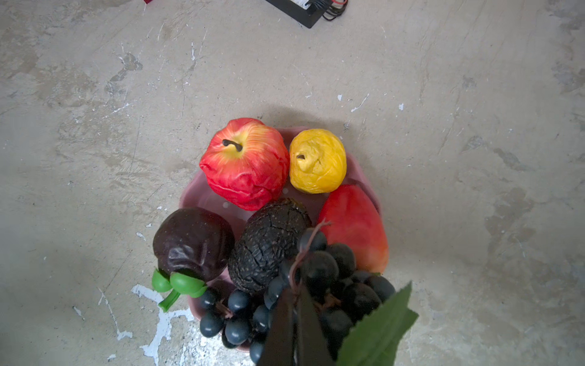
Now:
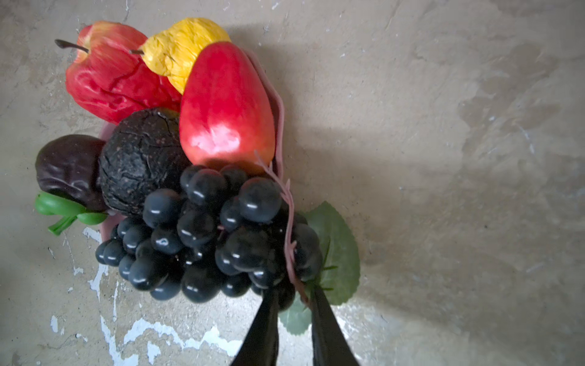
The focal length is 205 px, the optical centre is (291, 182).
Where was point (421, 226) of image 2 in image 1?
[466, 301]
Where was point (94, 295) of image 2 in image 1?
[151, 363]
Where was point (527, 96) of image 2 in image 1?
[520, 221]
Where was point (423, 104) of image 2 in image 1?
[463, 214]
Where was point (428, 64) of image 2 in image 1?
[466, 187]
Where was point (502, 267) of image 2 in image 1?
[512, 330]
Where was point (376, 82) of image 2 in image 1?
[433, 192]
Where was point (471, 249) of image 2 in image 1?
[495, 317]
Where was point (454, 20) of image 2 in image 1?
[479, 161]
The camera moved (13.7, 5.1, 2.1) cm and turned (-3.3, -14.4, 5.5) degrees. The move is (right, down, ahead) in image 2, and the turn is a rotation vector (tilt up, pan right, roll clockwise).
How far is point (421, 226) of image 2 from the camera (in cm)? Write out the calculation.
Same point in image 1: (466, 301)
Lens distortion: small, but non-square pixels can throw off triangulation
Estimated depth ~ 13.2 cm
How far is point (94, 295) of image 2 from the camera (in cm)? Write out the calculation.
Same point in image 1: (151, 363)
Lens distortion: small, but non-square pixels can throw off triangulation
Estimated depth ~ 21.0 cm
